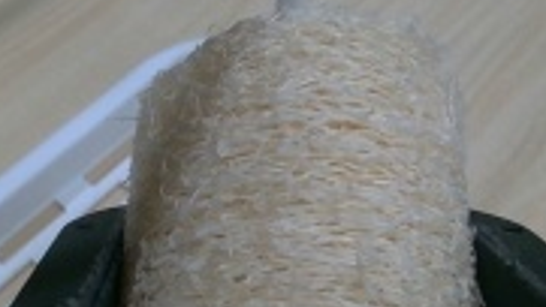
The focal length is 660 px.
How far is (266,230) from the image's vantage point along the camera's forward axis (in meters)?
0.062

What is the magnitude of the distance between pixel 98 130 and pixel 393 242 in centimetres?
12.8

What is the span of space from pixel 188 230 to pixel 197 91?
16 millimetres

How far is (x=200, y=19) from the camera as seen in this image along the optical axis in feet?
0.716

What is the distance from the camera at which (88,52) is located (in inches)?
8.16

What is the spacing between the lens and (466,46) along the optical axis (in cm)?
21.8

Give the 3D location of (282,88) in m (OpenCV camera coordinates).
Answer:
(0.001, -0.007, 0.068)

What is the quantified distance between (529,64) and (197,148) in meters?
0.174

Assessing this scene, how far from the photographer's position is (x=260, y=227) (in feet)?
0.205

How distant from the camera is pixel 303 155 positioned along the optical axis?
0.065 m

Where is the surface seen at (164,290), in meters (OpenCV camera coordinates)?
(-0.011, 0.014, 0.063)

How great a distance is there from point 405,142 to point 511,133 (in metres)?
0.142

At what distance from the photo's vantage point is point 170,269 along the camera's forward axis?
0.064m

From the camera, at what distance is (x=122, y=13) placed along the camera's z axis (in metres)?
0.218

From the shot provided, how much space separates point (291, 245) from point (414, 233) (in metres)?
0.013

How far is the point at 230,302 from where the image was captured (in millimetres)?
60

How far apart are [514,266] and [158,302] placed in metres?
0.041

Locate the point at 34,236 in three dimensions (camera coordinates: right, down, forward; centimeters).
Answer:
(-6.3, 2.2, 16.7)
